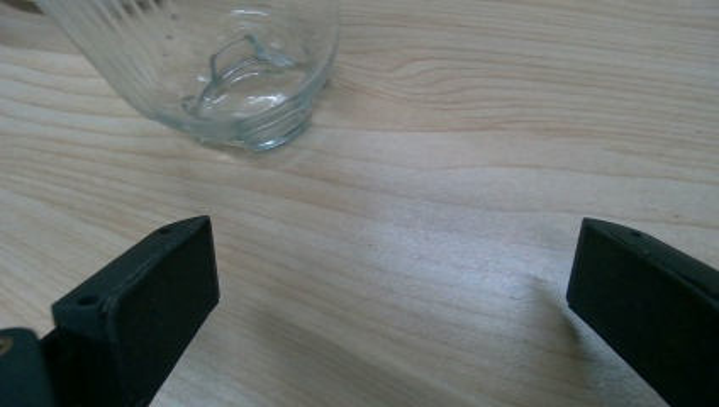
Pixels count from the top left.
Of the spot at x=379, y=306 and the spot at x=699, y=102, the camera is farther from the spot at x=699, y=102.
From the lens, the spot at x=404, y=301 is about 10.6cm away.
The spot at x=443, y=248 has a depth from the camera of 11.3cm.
Looking through the camera, the spot at x=292, y=60 is about 16.2cm away.
The spot at x=521, y=370 appears at a camera distance of 9.5cm.
